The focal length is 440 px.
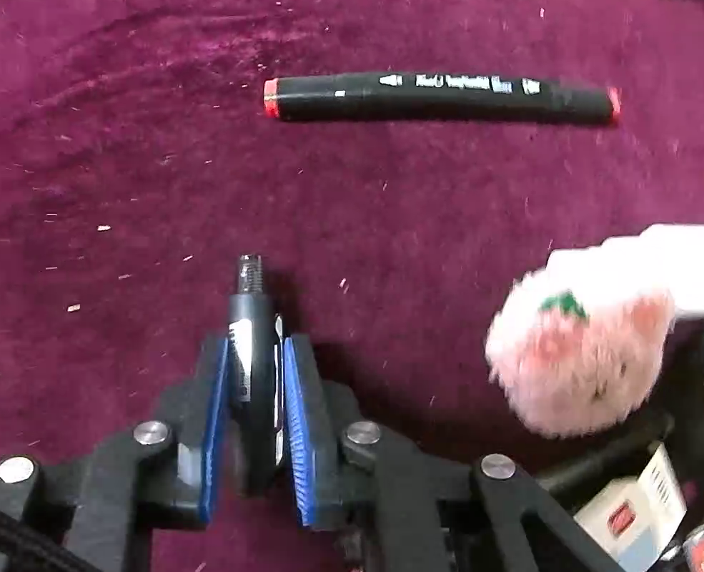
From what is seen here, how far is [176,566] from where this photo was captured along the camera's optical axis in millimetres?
112

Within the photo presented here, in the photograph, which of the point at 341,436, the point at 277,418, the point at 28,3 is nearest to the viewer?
the point at 341,436

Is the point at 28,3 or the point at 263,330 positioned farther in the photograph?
the point at 28,3

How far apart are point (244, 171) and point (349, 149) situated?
0.128ft

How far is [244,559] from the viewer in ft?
0.375

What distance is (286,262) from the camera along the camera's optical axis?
0.463ft

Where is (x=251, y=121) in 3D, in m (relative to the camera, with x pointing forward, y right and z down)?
(0.157, -0.037, -0.063)

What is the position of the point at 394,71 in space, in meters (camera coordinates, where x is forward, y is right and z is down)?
(0.148, 0.018, -0.077)

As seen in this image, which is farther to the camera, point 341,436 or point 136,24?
point 136,24

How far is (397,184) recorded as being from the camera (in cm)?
14.9

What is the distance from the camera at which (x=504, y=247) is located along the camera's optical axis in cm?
14.2

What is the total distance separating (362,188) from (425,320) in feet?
0.163

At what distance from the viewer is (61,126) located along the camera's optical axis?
0.160 meters

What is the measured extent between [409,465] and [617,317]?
69 millimetres

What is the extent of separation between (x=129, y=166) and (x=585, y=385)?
0.174m

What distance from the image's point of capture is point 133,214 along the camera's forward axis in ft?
0.482

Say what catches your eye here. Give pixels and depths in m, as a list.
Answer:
- red-capped black marker (439, 97): 0.148 m
- pink plush (578, 351): 0.103 m

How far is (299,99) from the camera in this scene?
0.481 ft
